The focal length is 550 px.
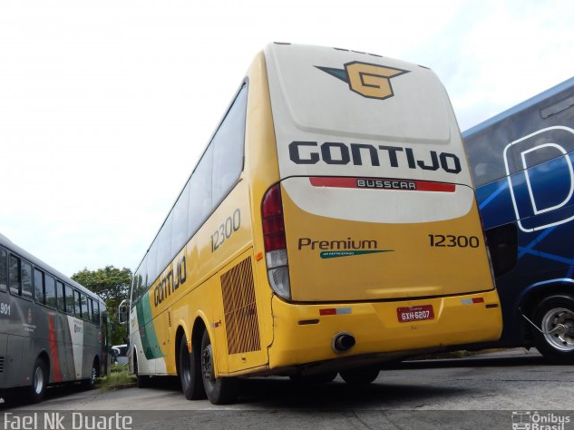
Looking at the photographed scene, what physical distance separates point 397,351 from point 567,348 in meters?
3.90

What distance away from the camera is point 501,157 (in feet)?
28.1

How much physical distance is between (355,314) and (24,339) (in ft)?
26.0

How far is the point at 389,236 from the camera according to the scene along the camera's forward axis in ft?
16.9

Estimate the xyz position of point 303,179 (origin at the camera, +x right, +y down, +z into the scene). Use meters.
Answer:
(0.15, -0.32, 5.01)

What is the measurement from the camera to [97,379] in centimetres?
1932

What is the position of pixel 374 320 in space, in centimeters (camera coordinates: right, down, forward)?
(77, 92, 484)

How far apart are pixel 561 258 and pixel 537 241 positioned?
0.44m

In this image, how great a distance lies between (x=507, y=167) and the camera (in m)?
8.42

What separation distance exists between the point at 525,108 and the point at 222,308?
214 inches

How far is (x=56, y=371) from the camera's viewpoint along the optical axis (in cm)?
1279

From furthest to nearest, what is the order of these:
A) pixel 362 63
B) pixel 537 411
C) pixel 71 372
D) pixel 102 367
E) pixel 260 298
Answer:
pixel 102 367, pixel 71 372, pixel 362 63, pixel 260 298, pixel 537 411

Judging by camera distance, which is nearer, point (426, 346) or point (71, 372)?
point (426, 346)

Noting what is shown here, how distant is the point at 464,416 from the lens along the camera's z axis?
4257 millimetres

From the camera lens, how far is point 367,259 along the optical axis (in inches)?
197

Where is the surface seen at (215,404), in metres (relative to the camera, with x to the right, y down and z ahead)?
(-0.87, 2.30, 6.74)

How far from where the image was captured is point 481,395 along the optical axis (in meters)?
5.24

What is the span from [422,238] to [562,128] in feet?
12.2

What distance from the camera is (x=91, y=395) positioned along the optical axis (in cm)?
1351

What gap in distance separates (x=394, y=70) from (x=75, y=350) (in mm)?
12565

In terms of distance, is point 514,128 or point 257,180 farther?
point 514,128

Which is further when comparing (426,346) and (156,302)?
(156,302)

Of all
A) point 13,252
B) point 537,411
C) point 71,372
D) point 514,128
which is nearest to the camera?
point 537,411
